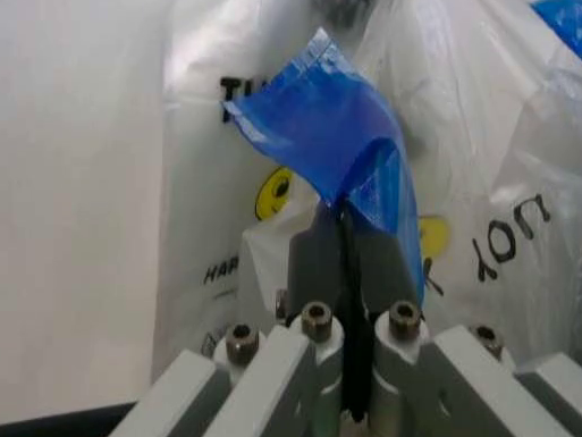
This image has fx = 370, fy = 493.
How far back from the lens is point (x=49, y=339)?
~18.0 in

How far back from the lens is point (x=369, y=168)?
~5.2 in

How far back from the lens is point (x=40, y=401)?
~19.6 in

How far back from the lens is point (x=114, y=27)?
~13.0 in

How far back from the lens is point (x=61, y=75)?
~13.2 in

